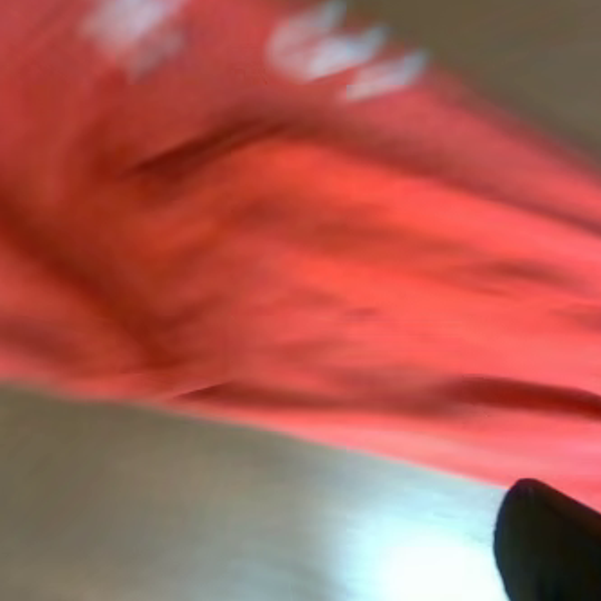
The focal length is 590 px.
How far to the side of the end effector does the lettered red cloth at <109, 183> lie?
5.7 cm to the left
